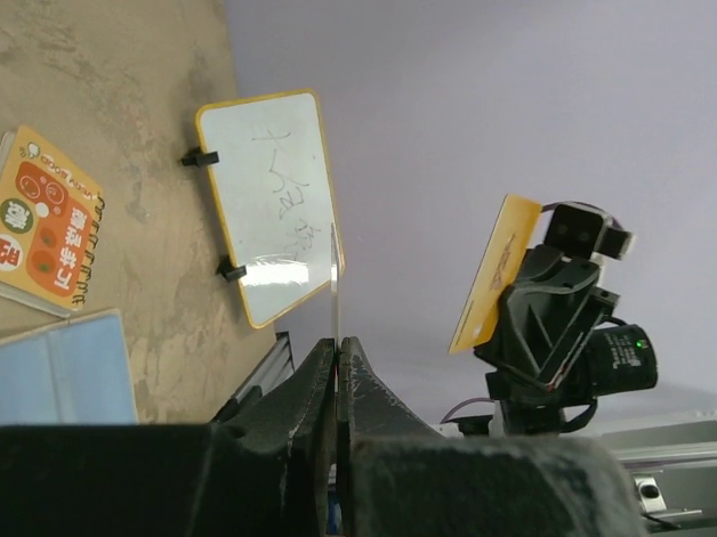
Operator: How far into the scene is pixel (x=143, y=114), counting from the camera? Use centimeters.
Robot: 44.6 centimeters
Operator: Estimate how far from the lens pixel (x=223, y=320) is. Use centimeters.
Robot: 58.3 centimeters
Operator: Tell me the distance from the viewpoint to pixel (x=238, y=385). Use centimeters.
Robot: 60.8 centimeters
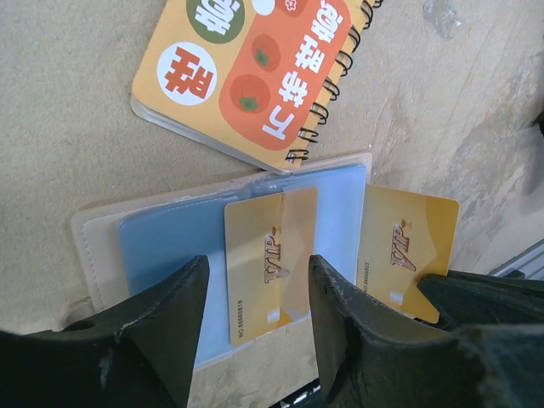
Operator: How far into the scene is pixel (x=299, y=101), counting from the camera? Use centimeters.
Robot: 14.9 centimeters
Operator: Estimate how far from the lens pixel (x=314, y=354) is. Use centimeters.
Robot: 24.3 centimeters
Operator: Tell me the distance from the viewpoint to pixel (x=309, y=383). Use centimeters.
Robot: 25.3 centimeters
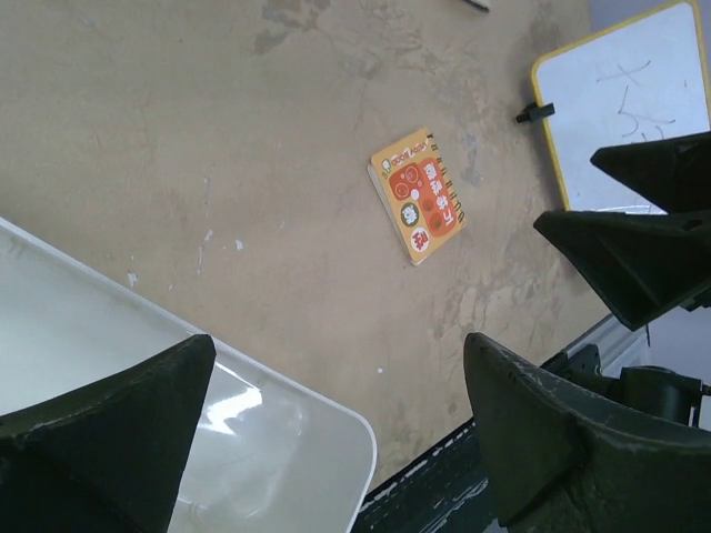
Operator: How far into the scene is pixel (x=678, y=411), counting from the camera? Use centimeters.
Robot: 42.9 centimeters
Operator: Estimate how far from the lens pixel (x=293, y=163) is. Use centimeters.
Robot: 32.7 centimeters
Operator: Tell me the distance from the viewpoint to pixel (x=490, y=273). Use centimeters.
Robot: 47.8 centimeters
